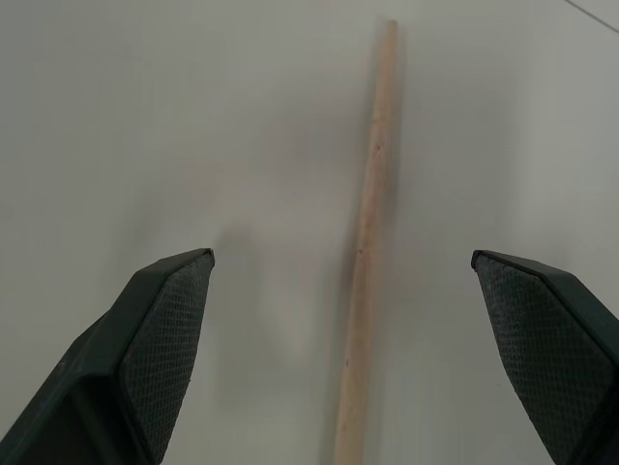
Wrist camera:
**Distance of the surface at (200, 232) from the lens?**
The depth of the surface at (200, 232) is 11.9 cm.

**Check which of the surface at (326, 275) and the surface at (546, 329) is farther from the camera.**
Of the surface at (326, 275) and the surface at (546, 329), the one with the larger depth is the surface at (326, 275).

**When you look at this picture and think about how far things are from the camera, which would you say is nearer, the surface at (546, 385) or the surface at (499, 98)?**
From the camera's viewpoint, the closer of the surface at (546, 385) and the surface at (499, 98) is the surface at (546, 385).

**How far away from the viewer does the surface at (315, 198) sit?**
Measured from the camera, the surface at (315, 198) is 12.2 cm away.

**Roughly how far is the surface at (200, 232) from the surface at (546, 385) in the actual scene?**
The vector from the surface at (200, 232) to the surface at (546, 385) has a length of 9.6 cm.

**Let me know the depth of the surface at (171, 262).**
The surface at (171, 262) has a depth from the camera of 8.5 cm.

